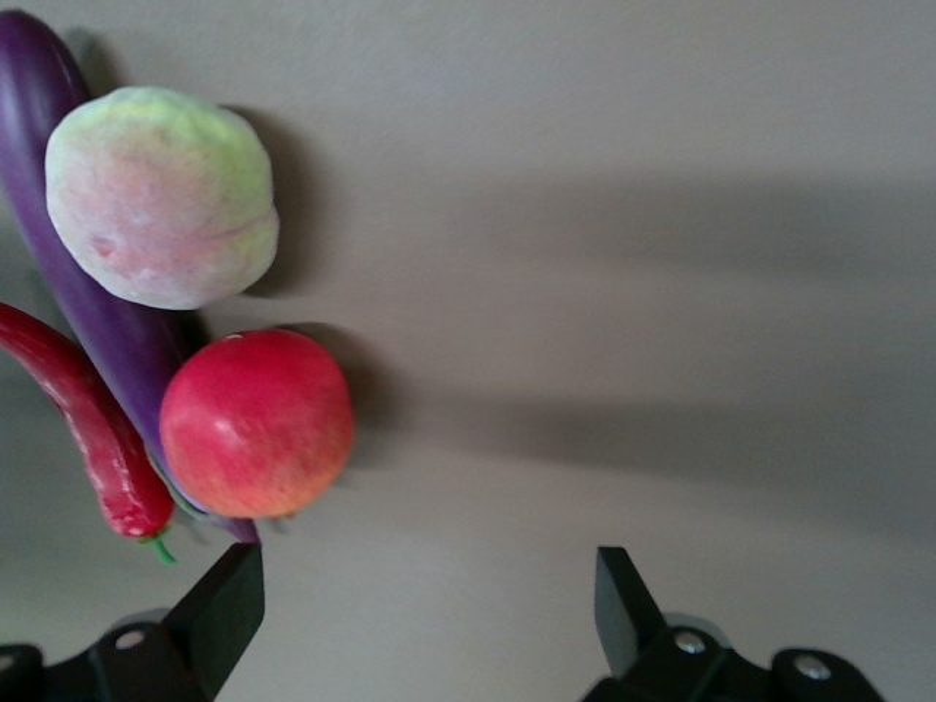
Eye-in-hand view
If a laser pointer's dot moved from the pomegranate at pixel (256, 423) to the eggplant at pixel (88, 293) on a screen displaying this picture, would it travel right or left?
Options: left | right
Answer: left
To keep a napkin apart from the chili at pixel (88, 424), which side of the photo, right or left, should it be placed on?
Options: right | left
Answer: right
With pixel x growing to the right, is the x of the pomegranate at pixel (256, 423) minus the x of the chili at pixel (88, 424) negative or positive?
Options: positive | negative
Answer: positive
